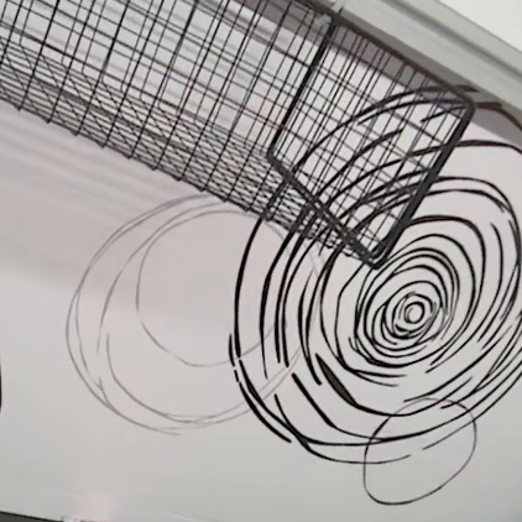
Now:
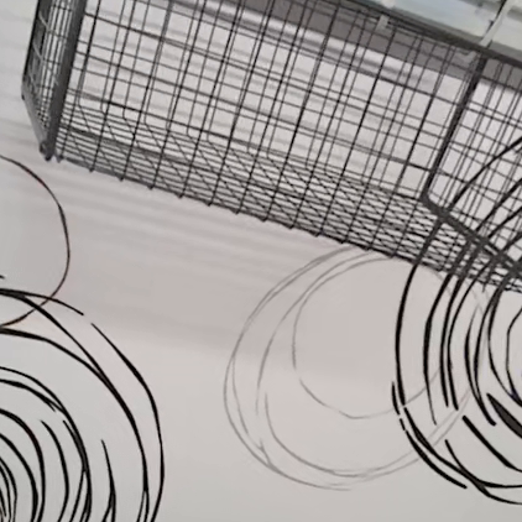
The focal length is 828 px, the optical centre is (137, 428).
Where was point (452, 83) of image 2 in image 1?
[304, 44]
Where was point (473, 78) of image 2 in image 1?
[322, 42]
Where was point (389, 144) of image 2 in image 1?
[241, 96]
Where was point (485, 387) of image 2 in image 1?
[314, 348]
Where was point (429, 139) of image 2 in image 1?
[280, 96]
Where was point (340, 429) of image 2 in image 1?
[178, 375]
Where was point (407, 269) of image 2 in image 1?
[252, 223]
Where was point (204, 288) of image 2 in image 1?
[52, 219]
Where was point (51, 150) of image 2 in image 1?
out of view
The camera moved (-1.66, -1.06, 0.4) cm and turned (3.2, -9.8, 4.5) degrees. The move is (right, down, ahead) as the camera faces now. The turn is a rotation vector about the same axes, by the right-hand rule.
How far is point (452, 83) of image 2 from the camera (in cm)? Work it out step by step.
Match in image 1: (304, 44)
Lens distortion: small, but non-square pixels can throw off triangulation
Depth by eye ≈ 50.6 cm
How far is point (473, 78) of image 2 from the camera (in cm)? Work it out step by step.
Match in image 1: (322, 42)
Lens distortion: small, but non-square pixels can throw off triangulation
Depth by eye ≈ 49.2 cm
